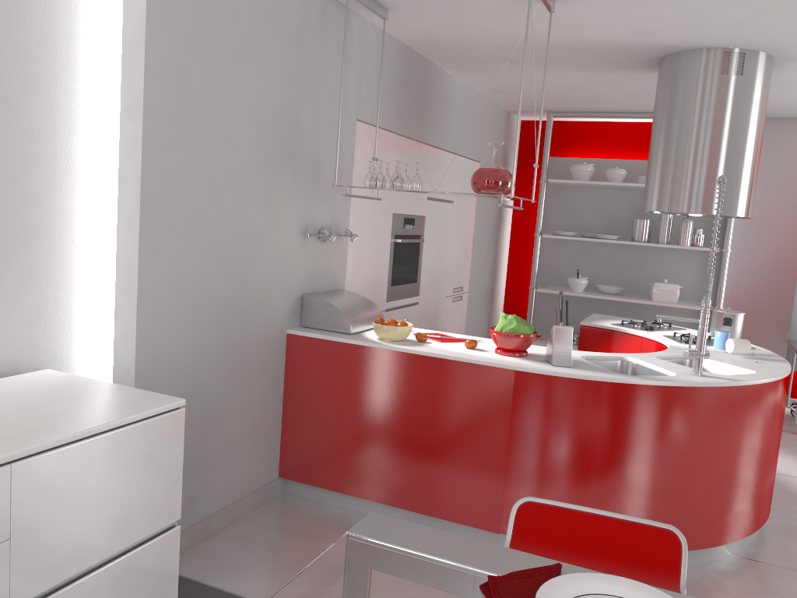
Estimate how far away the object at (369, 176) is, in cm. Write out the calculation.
Endpoints: (371, 160), (367, 187)
Physical size: about 14.2 cm
Size in the image = sqrt((371 - 367)^2 + (187 - 160)^2) = 27 px
Focal length: about 690 px
Distance from the camera = focal length * physical size / size in the image = 690 * 14.2 / 27 = 362.9 cm
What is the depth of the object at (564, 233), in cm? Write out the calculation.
Endpoints: (553, 232), (578, 234)
Physical size: about 24.2 cm
Size in the image = sqrt((578 - 553)^2 + (234 - 232)^2) = 25 px
Distance from the camera = focal length * physical size / size in the image = 690 * 24.2 / 25 = 667.9 cm
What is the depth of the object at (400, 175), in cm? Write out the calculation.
Endpoints: (400, 162), (400, 188)
Physical size: about 13.5 cm
Size in the image = 188 - 162 = 26 px
Distance from the camera = focal length * physical size / size in the image = 690 * 13.5 / 26 = 358.3 cm
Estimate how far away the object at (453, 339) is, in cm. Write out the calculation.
Endpoints: (426, 336), (475, 341)
Physical size: about 25.5 cm
Size in the image = sqrt((475 - 426)^2 + (341 - 336)^2) = 49 px
Distance from the camera = focal length * physical size / size in the image = 690 * 25.5 / 49 = 359.1 cm
